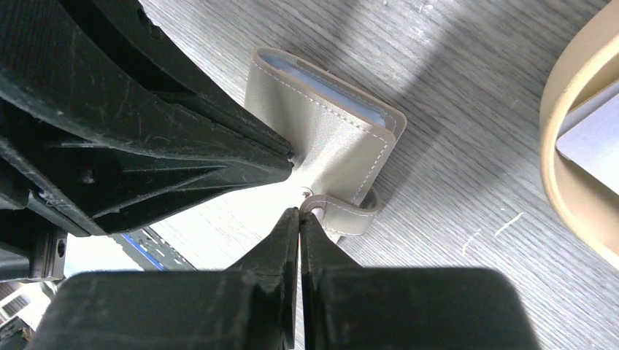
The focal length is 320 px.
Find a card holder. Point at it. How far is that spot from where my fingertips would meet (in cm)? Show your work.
Where the fingertips would meet: at (299, 217), depth ≈ 14.9 cm
Card holder: at (342, 129), depth ≈ 12.8 cm
Forward = object depth - fingertip depth = 12.8 - 14.9 = -2.1 cm
Right of the fingertips ≈ 1.8 cm
Down from the fingertips ≈ -3.8 cm
Total distance = √(forward² + right² + down²) = √((-2.1)² + 1.8² + (-3.8)²) = 4.7 cm
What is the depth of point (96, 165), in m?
0.097
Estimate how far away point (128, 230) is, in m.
0.121
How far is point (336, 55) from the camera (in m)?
0.137
